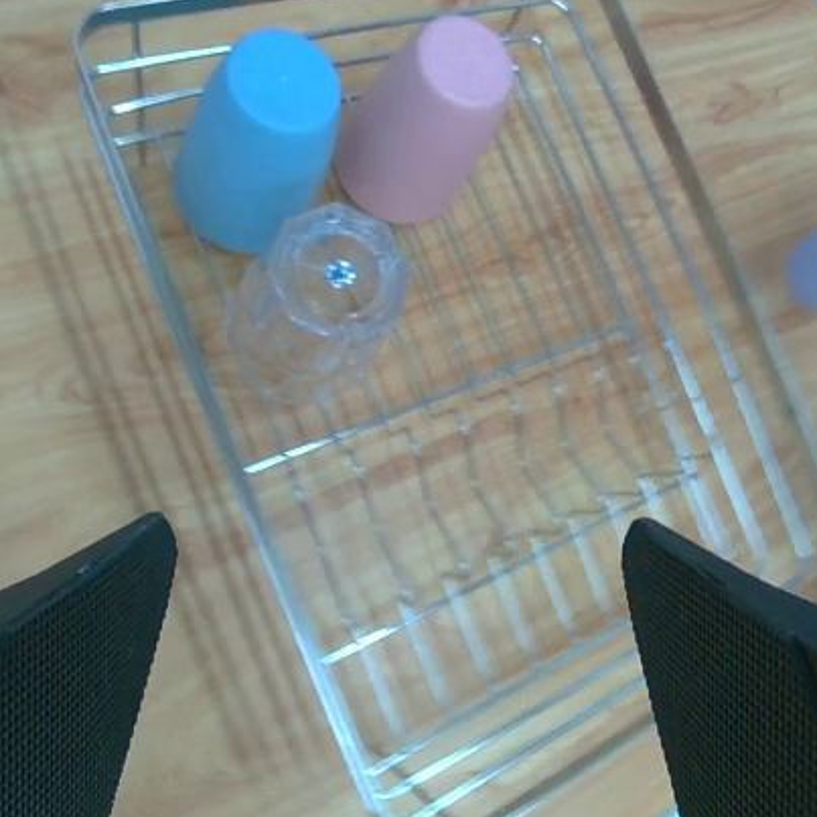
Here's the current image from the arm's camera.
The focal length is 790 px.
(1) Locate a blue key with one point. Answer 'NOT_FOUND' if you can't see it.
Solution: NOT_FOUND
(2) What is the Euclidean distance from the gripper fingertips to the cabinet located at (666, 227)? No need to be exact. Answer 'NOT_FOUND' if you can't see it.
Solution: NOT_FOUND
